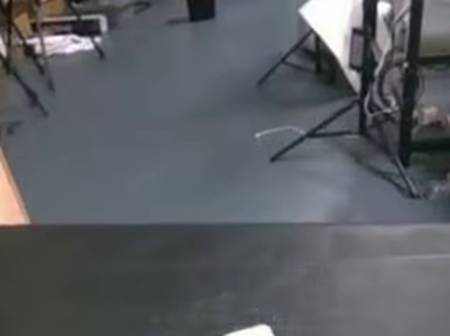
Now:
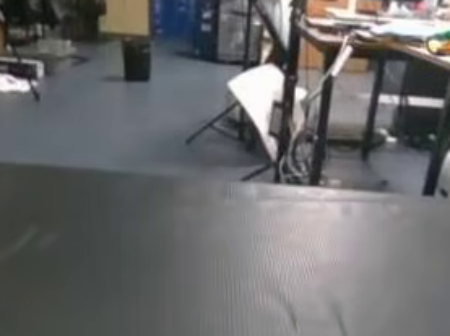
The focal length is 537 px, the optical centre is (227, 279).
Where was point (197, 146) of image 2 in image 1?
[271, 87]
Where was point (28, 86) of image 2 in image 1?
[92, 44]
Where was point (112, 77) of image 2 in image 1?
[177, 19]
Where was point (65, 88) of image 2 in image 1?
[130, 40]
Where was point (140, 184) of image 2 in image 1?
[163, 252]
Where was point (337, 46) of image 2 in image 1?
out of view
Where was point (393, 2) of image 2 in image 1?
out of view
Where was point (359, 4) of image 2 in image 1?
out of view
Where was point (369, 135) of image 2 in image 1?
out of view
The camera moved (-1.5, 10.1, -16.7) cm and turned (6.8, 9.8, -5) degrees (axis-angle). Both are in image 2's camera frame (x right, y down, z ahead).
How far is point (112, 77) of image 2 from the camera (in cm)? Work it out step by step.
In image 1: (177, 19)
Lens distortion: small
With the camera's turn undone = (177, 19) rotated by (-6.8, -9.8, 5) degrees = (107, 81)
Shift in x = 107 - 112 = -5 px, too small to triangulate
Estimated depth ~ 497.5 cm
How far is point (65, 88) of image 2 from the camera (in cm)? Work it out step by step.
In image 1: (130, 40)
Lens distortion: small
With the camera's turn undone = (130, 40) rotated by (-6.8, -9.8, 5) degrees = (57, 93)
Shift in x = 57 - 65 = -8 px, too small to triangulate
Estimated depth ~ 447.3 cm
